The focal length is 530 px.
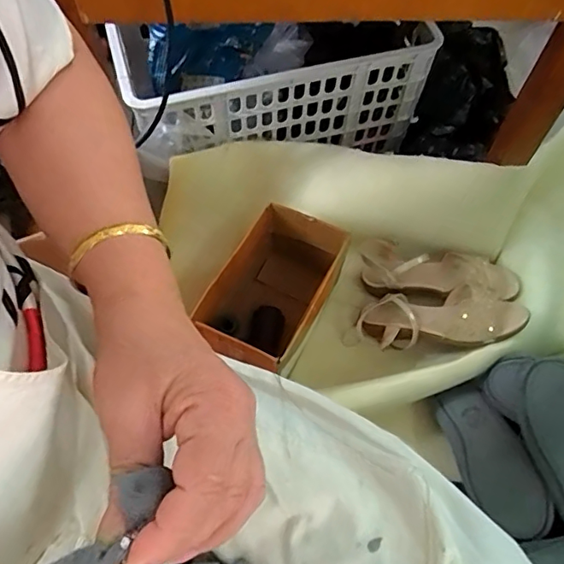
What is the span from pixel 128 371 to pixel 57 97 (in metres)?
0.174

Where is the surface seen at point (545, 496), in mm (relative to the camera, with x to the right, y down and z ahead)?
(341, 278, 680)

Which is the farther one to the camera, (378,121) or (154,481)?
(378,121)

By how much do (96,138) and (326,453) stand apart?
0.252m

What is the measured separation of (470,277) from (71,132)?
2.240ft

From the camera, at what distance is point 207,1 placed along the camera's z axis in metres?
0.506

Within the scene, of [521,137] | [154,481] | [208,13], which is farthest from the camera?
[521,137]

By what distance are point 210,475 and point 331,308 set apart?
678 mm

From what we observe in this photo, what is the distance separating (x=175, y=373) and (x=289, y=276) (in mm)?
661

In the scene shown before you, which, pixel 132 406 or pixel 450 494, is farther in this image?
pixel 450 494

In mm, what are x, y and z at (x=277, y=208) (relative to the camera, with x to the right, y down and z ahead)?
(-7, -109, 787)

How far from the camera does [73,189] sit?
29.5 centimetres

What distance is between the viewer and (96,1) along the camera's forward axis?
1.655 ft

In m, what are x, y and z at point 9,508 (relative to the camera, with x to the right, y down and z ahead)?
(-0.122, 0.102, 0.236)

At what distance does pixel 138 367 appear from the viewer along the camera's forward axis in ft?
0.792

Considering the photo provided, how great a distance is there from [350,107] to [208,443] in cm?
76.7

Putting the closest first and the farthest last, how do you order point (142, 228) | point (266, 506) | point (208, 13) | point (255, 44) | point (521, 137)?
point (142, 228), point (266, 506), point (208, 13), point (521, 137), point (255, 44)

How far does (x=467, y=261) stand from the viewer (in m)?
0.859

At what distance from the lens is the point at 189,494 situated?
21.6cm

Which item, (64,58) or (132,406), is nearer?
(132,406)

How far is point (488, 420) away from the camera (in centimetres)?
74.4

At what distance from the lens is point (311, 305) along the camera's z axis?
28.46 inches

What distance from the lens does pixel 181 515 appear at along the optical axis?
8.47 inches
